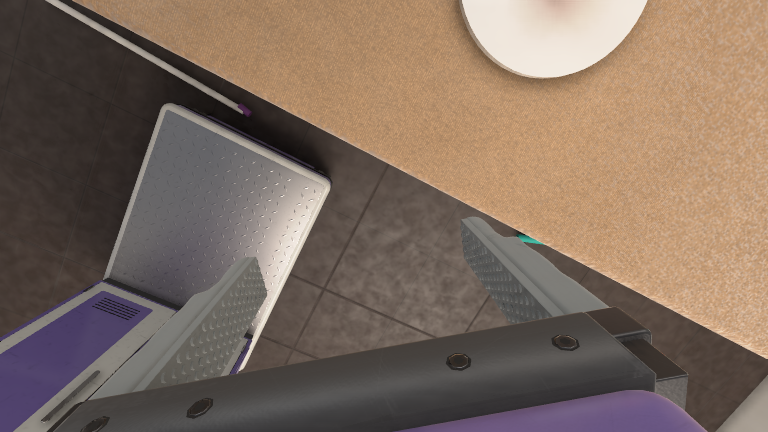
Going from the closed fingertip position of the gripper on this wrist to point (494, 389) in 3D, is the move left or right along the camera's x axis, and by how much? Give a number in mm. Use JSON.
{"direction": "right", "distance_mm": 31}

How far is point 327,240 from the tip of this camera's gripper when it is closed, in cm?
109.1

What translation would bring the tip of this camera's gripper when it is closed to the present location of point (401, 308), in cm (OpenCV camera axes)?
(8.2, 34.6, 115.9)

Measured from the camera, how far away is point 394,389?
6.1 cm

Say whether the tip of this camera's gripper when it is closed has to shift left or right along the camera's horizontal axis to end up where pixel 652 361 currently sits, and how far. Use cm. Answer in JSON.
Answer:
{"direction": "right", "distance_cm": 6.8}

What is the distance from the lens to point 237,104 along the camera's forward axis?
1.085m

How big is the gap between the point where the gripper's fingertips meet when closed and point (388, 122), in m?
0.236

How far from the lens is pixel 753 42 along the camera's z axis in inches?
14.76

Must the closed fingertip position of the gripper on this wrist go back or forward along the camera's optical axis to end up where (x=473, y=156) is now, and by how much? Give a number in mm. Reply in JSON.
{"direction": "forward", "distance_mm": 211}

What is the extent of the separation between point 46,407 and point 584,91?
3.539 feet

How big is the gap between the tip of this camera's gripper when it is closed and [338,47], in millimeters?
270

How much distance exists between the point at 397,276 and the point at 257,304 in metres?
1.156

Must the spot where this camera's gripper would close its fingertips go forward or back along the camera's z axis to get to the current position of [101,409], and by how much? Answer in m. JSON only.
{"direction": "back", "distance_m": 0.115}

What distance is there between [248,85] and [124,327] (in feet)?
2.942

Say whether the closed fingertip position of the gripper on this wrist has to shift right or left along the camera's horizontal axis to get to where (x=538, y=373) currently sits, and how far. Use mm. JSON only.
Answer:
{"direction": "right", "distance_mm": 39}

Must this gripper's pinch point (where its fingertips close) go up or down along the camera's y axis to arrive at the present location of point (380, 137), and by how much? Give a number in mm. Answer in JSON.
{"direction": "up", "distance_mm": 113}

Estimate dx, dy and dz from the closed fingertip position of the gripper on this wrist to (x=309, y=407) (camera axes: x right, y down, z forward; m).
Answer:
(-0.001, 0.011, -0.124)

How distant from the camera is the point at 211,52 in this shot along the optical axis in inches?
13.97

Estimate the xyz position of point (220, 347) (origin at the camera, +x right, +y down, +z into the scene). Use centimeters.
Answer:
(-6.3, 5.1, 13.1)

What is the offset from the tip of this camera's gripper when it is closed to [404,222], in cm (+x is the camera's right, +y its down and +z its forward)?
(8.8, 0.1, 106.5)
